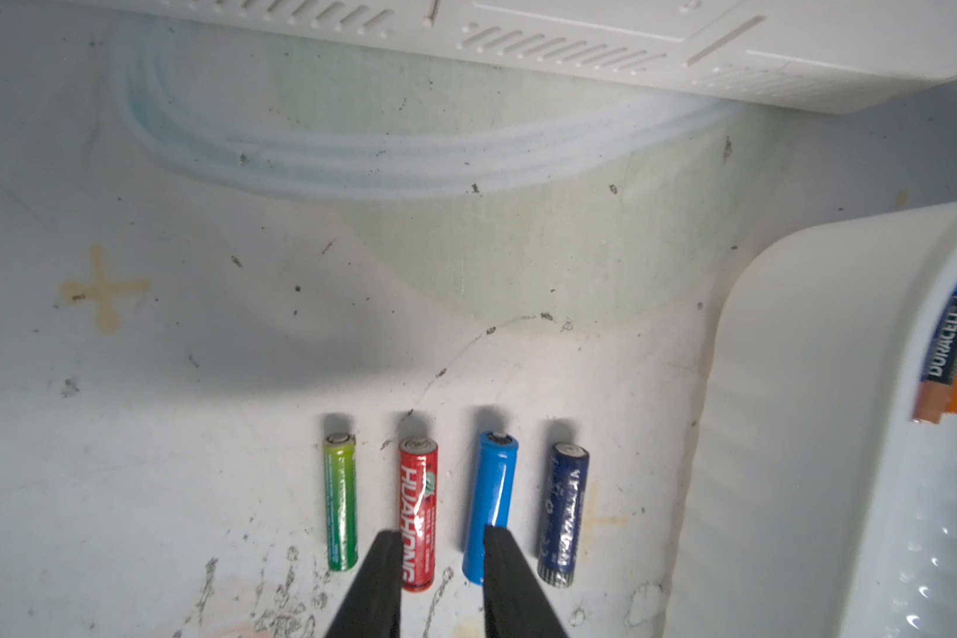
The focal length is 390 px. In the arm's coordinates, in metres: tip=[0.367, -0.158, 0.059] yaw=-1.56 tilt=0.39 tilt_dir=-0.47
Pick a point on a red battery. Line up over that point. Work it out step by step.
Red battery: at (417, 448)
Where the gripper would land: (424, 456)
Error right in the picture ~ -0.002 m
Error up in the picture ~ 0.001 m
Picture right, in the arm's axes = (cos(yaw), sin(yaw)) = (cos(-1.56), sin(-1.56)) = (0.011, -1.000)
Picture up, in the arm's axes = (-sin(yaw), cos(yaw)) = (1.000, 0.011)
Move = error right * picture right + error up * picture up = -0.002 * (0.011, -1.000) + 0.001 * (1.000, 0.011) = (0.001, 0.002) m
Target = tip + move = (0.367, -0.158) + (0.001, 0.002) = (0.368, -0.156) m
Distance to move = sqrt(0.001**2 + 0.002**2) = 0.002 m
Lined up before the move (within 0.02 m)? 0.002 < 0.02, so yes
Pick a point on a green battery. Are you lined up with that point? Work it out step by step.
Green battery: at (339, 445)
Where the gripper would land: (424, 456)
Error right in the picture ~ -0.027 m
Error up in the picture ~ 0.003 m
Picture right, in the arm's axes = (cos(yaw), sin(yaw)) = (cos(-1.56), sin(-1.56)) = (0.011, -1.000)
Picture up, in the arm's axes = (-sin(yaw), cos(yaw)) = (1.000, 0.011)
Move = error right * picture right + error up * picture up = -0.027 * (0.011, -1.000) + 0.003 * (1.000, 0.011) = (0.003, 0.027) m
Target = tip + move = (0.367, -0.158) + (0.003, 0.027) = (0.370, -0.131) m
Distance to move = sqrt(0.003**2 + 0.027**2) = 0.027 m
Lined up (within 0.02 m)? 0.027 >= 0.02, so no
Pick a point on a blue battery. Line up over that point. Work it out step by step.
Blue battery: at (496, 443)
Where the gripper would land: (424, 456)
Error right in the picture ~ 0.025 m
Error up in the picture ~ 0.001 m
Picture right, in the arm's axes = (cos(yaw), sin(yaw)) = (cos(-1.56), sin(-1.56)) = (0.011, -1.000)
Picture up, in the arm's axes = (-sin(yaw), cos(yaw)) = (1.000, 0.011)
Move = error right * picture right + error up * picture up = 0.025 * (0.011, -1.000) + 0.001 * (1.000, 0.011) = (0.001, -0.025) m
Target = tip + move = (0.367, -0.158) + (0.001, -0.025) = (0.368, -0.183) m
Distance to move = sqrt(0.001**2 + (-0.025)**2) = 0.025 m
Lined up before the move (within 0.02 m)? 0.025 >= 0.02, so no
